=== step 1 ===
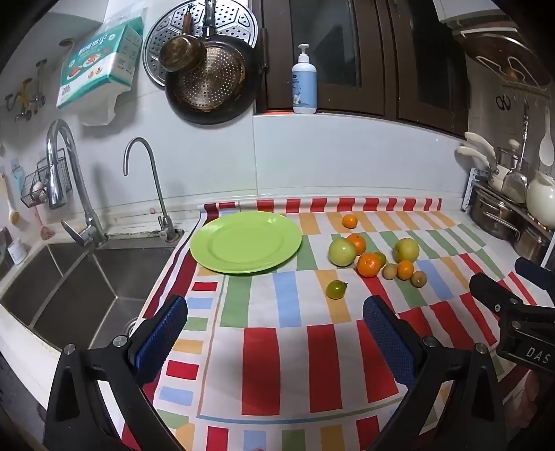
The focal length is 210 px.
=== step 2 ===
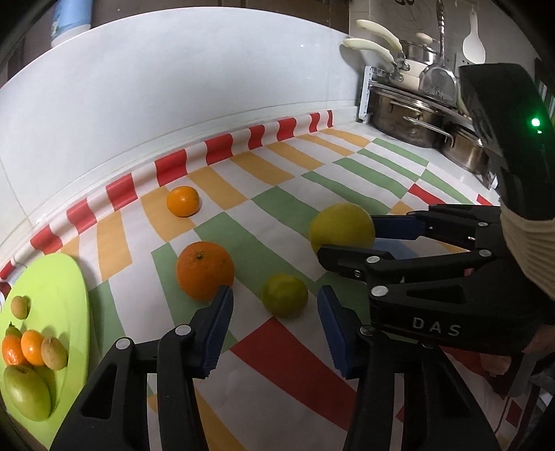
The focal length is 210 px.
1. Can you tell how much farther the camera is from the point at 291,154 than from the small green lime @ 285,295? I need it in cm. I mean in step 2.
approx. 19 centimeters
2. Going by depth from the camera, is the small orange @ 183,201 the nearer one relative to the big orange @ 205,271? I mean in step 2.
nope
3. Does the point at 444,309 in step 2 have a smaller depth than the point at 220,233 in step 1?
yep
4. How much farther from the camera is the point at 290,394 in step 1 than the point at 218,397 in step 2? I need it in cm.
8 centimeters
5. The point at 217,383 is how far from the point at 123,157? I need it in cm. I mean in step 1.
approx. 59 centimeters
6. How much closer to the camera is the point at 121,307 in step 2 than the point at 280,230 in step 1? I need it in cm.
32 centimeters
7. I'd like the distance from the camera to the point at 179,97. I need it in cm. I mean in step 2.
approx. 22 centimeters
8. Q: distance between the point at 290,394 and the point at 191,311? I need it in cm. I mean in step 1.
approx. 18 centimeters
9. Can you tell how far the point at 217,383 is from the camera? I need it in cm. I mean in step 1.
approx. 19 centimeters
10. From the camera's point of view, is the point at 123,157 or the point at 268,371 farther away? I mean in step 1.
the point at 123,157
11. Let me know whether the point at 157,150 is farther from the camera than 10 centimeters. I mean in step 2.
yep
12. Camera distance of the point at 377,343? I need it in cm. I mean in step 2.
approx. 6 centimeters
